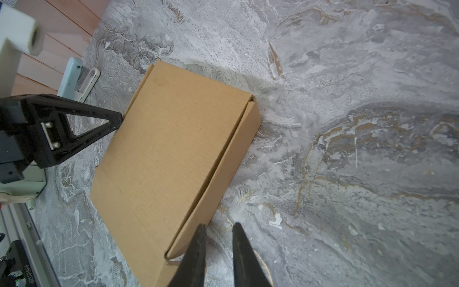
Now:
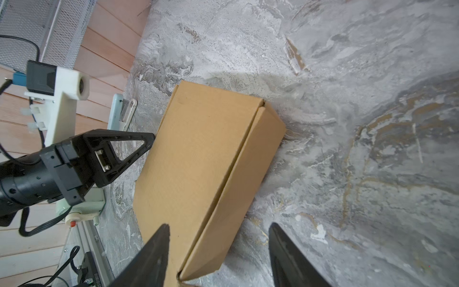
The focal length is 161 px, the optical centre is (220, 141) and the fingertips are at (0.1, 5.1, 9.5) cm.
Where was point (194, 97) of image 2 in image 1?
[176, 81]
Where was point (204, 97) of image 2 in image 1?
[188, 82]
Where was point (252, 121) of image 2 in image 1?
[243, 113]
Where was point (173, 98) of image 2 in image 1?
[148, 78]
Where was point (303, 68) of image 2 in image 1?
[280, 74]
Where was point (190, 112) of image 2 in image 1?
[170, 95]
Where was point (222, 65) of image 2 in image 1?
[205, 53]
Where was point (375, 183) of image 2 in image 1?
[323, 181]
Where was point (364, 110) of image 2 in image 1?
[323, 120]
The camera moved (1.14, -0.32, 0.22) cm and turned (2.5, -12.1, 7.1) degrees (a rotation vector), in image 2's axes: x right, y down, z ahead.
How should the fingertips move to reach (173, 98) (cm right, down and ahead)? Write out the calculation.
Match in image 1: (148, 78)
Lens distortion: small
With the camera's turn undone = (148, 78) rotated by (-2.5, 12.1, -7.1) degrees = (180, 97)
Parallax in x = 180 - 173 = 7 px, too small to triangulate
Depth ≈ 22.3 cm
Right of the camera ≈ -6.4 cm
Down from the camera ≈ -5.5 cm
Offset = (right, down, depth) - fingertips = (-6.4, -5.5, 22.3) - (0.1, 5.1, 9.5) = (-6.5, -10.6, 12.8) cm
Would the fingertips close on that exact spot? no
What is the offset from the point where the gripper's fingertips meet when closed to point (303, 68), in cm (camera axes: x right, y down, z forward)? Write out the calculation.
Match in image 1: (280, 74)
Lens distortion: small
With the camera's turn undone = (280, 74) rotated by (-2.5, 12.1, -7.1) degrees = (311, 66)
Parallax in x = 311 - 303 = 8 px, too small to triangulate
Depth ≈ 17.5 cm
Right of the camera ≈ 9.1 cm
Down from the camera ≈ -7.5 cm
Offset = (right, down, depth) - fingertips = (9.1, -7.5, 17.5) - (0.1, 5.1, 9.5) = (9.0, -12.6, 8.0) cm
Would the fingertips close on that exact spot? no
